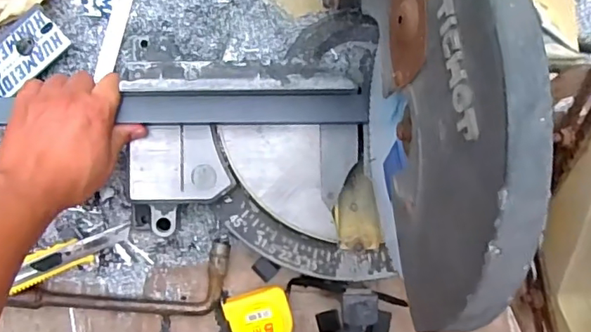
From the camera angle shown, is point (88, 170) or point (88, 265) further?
point (88, 265)

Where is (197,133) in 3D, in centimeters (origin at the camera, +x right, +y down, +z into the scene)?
(-10.1, -3.4, 53.6)

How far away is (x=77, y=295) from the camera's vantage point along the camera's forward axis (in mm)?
582

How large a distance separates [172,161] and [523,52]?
352 millimetres

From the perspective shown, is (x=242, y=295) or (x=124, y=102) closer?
(x=124, y=102)

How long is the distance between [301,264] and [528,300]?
23.6 centimetres

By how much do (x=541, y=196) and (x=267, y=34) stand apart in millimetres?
337

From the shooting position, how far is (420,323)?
14.67 inches

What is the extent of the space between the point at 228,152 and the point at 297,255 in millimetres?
133

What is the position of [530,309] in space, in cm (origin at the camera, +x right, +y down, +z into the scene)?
(15.7, 9.7, 39.9)

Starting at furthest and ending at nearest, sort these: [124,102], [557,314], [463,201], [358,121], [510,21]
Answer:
[358,121] → [124,102] → [557,314] → [463,201] → [510,21]

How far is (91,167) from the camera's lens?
0.454m

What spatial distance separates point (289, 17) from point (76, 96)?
0.230m

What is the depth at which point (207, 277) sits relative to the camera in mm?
603

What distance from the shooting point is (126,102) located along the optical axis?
0.504 metres

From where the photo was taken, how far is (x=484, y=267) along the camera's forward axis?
294mm

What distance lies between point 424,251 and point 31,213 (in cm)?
28.8

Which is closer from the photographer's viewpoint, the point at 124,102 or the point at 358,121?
the point at 124,102

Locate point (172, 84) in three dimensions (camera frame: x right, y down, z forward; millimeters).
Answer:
(-113, -74, 469)

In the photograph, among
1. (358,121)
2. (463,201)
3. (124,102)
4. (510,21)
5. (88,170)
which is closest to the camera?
(510,21)

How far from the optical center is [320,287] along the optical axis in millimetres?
618

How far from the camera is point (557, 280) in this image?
1.254 ft

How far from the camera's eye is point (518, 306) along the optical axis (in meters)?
0.401
